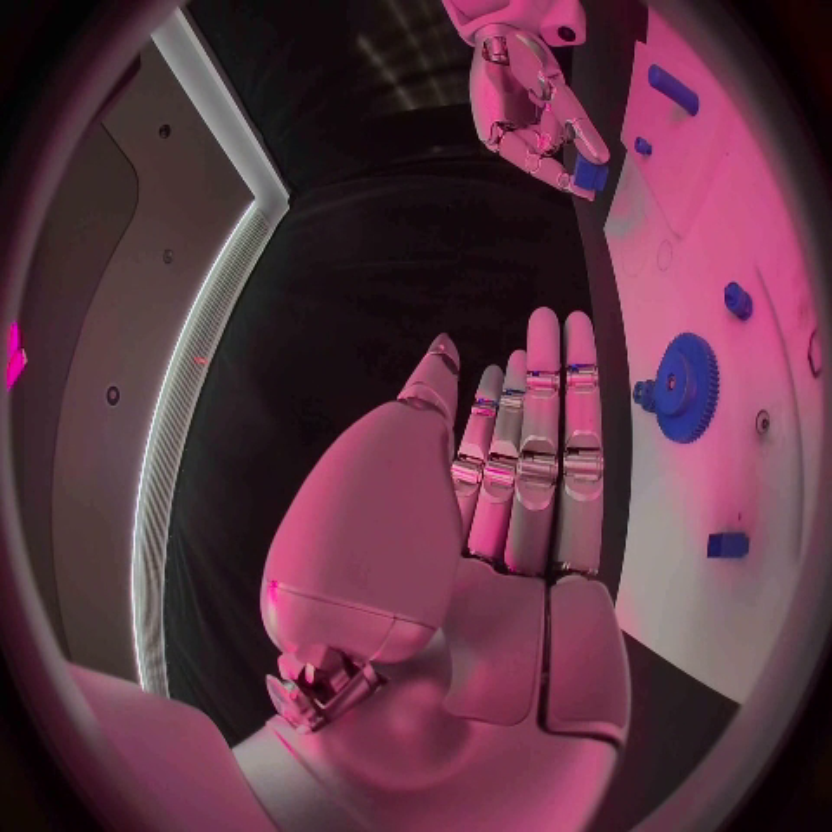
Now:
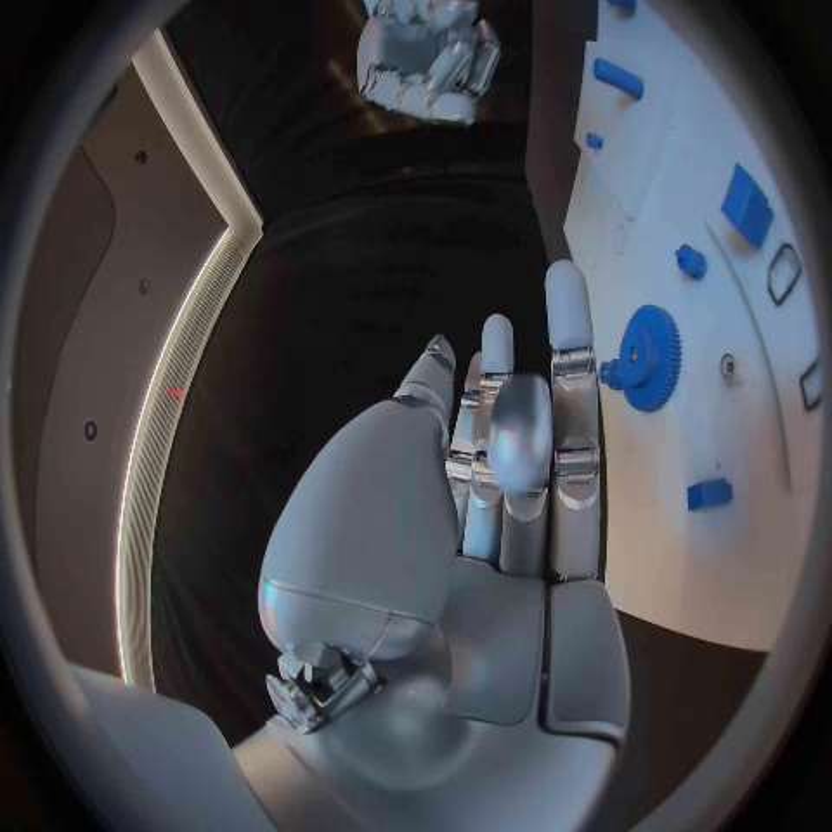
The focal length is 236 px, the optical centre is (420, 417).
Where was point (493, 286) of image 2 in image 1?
[524, 277]
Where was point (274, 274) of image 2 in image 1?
[301, 248]
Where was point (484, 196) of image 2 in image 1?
[518, 183]
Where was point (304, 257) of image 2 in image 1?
[331, 232]
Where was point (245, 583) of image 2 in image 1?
[259, 552]
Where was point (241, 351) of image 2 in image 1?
[266, 323]
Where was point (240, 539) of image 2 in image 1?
[256, 509]
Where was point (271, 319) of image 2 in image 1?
[296, 293]
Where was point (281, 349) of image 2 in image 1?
[306, 323]
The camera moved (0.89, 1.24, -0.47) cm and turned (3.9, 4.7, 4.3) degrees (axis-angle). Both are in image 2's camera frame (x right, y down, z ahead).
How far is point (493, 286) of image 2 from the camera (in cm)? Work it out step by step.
In image 1: (524, 277)
Lens distortion: too large to triangulate
Depth by eye ≈ 66.0 cm
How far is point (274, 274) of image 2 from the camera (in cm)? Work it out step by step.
In image 1: (301, 248)
Lens distortion: too large to triangulate
Depth by eye ≈ 100.0 cm
